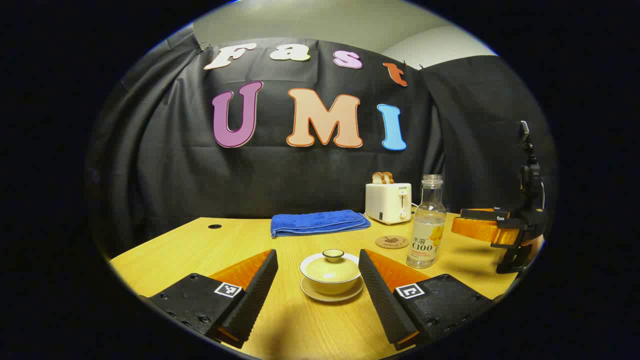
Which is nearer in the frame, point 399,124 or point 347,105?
point 347,105

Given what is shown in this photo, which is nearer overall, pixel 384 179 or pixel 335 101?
pixel 384 179

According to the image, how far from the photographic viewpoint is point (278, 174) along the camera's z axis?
633 millimetres

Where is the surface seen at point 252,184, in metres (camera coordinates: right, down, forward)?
(-0.272, 0.008, 0.613)

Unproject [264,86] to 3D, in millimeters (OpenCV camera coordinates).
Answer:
(-253, -512, 588)

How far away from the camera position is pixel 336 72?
0.69m

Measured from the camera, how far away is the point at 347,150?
2.302ft

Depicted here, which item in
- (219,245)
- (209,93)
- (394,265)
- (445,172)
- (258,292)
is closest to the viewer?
(258,292)

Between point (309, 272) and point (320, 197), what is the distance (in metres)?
0.52

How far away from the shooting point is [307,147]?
0.65 metres

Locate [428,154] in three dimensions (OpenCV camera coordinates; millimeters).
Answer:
(623, -185, 742)

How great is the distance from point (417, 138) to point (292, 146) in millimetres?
692

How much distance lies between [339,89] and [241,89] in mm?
473

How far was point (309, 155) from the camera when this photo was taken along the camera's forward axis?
655mm

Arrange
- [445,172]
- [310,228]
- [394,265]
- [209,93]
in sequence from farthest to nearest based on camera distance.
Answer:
[445,172]
[209,93]
[310,228]
[394,265]

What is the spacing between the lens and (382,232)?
0.43 meters

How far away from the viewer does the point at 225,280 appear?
75 mm

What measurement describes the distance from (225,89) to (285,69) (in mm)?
327

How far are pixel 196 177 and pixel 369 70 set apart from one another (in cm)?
116.0

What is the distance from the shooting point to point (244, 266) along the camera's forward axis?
0.333 feet

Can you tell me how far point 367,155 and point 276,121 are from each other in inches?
17.84

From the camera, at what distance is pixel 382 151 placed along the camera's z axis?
0.74 m

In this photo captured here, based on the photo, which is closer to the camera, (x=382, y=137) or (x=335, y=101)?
(x=335, y=101)
